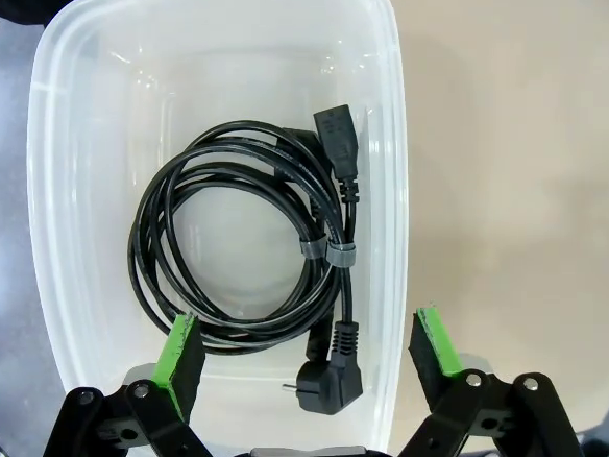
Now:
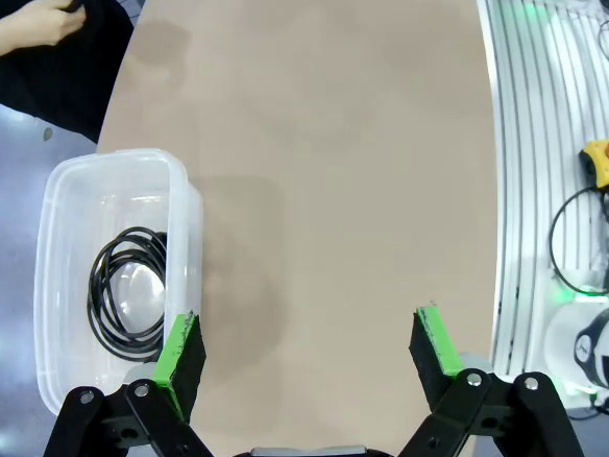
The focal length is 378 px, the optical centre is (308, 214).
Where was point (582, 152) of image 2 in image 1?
out of view
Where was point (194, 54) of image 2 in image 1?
out of view
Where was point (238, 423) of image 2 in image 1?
[396, 405]
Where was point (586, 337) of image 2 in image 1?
out of view
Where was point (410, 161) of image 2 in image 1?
[605, 56]
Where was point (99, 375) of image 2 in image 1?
hidden
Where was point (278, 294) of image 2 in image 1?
[469, 224]
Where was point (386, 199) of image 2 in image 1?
[587, 100]
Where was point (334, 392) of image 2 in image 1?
[521, 347]
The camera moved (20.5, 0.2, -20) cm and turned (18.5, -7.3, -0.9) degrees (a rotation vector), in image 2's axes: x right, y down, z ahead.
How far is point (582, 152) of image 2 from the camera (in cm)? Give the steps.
Match in image 1: out of view, so can't triangulate
Estimated depth: about 55.4 cm
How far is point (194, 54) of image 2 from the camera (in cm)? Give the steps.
Match in image 1: out of view, so can't triangulate
Estimated depth: about 55.3 cm
